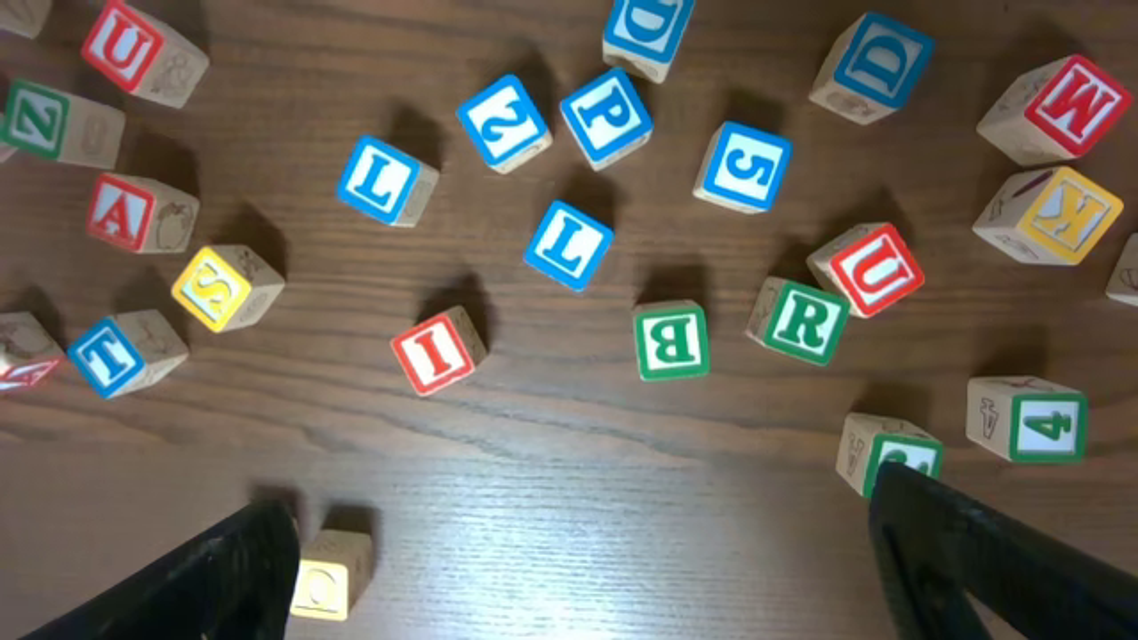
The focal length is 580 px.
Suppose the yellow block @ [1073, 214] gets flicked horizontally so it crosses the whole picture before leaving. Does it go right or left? left
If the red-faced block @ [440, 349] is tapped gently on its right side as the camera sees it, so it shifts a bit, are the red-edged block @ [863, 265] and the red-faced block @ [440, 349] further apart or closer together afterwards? further apart
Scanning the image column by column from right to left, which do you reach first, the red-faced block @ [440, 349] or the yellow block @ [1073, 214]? the yellow block
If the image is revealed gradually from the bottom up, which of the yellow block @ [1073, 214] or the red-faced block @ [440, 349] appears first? the red-faced block
